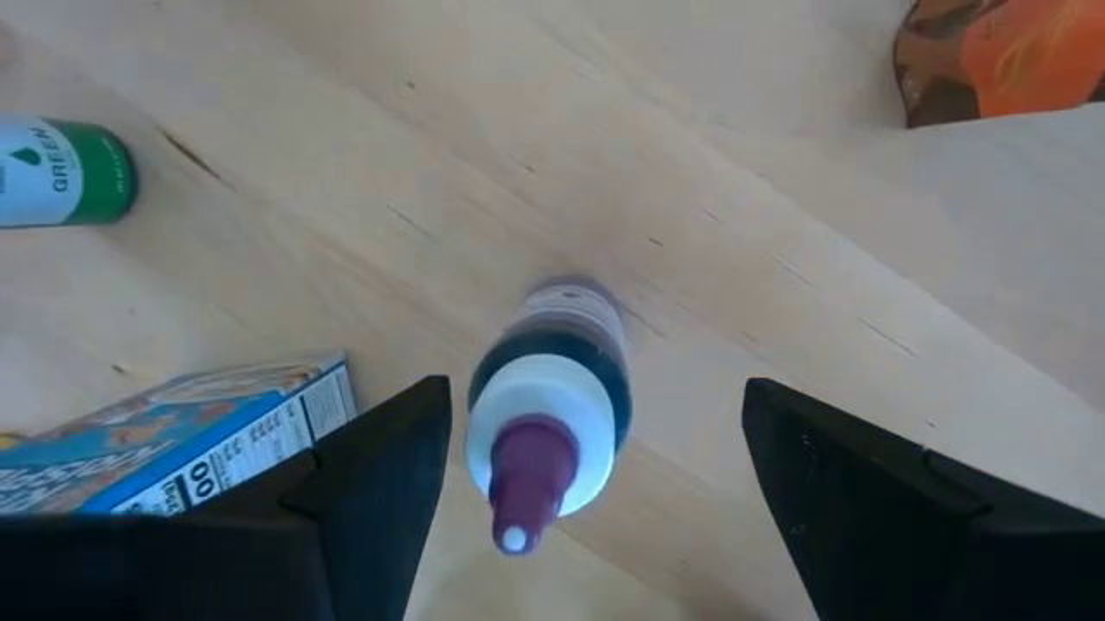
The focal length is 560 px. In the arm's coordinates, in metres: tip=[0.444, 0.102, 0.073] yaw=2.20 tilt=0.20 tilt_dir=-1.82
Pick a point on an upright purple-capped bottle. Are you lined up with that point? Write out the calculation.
Upright purple-capped bottle: at (544, 414)
Spot straight below the gripper: (603, 403)
Offset right in the picture ≈ -0.010 m
Offset up in the picture ≈ 0.002 m
Picture right, in the arm's axes = (cos(yaw), sin(yaw)) = (cos(2.20), sin(2.20)) = (-0.589, 0.808)
Picture up, in the arm's axes = (-sin(yaw), cos(yaw)) = (-0.808, -0.589)
Move = offset right · picture right + offset up · picture up = -0.010 · (-0.589, 0.808) + 0.002 · (-0.808, -0.589) = (0.004, -0.009) m
Target = tip + move = (0.444, 0.102) + (0.004, -0.009) = (0.448, 0.093) m
Distance to move = √(0.004² + (-0.009)²) = 0.010 m
Lined up (within 0.02 m)? 0.010 < 0.02, so yes
